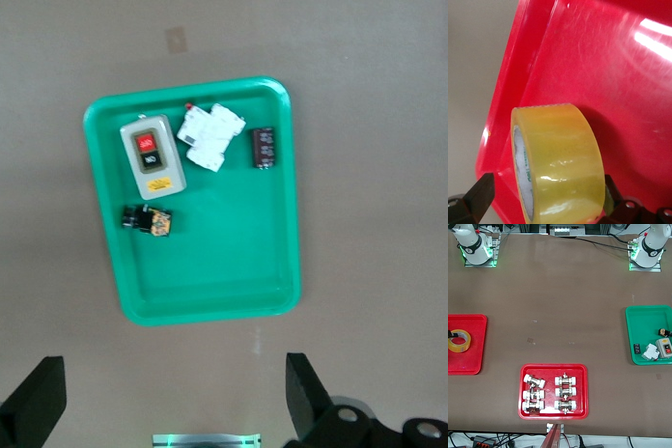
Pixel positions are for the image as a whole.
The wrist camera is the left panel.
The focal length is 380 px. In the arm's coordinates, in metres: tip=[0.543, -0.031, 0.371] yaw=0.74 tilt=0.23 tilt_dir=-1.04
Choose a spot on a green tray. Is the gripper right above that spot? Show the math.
Green tray: pixel (217, 264)
Going straight down, the gripper lands at: (205, 180)
Error right in the picture ≈ 0.015 m
Error up in the picture ≈ -0.127 m
Picture right, in the arm's axes = (cos(yaw), sin(yaw)) = (cos(0.74), sin(0.74)) = (0.738, 0.674)
Picture up, in the arm's axes = (-sin(yaw), cos(yaw)) = (-0.674, 0.738)
Move = error right × picture right + error up × picture up = 0.015 × (0.738, 0.674) + (-0.127) × (-0.674, 0.738) = (0.097, -0.084) m
Target = tip + move = (0.543, -0.031) + (0.097, -0.084) = (0.640, -0.115) m
Length of the move = √(0.097² + (-0.084)²) = 0.128 m
Lined up (within 0.02 m)? 0.128 ≥ 0.02, so no
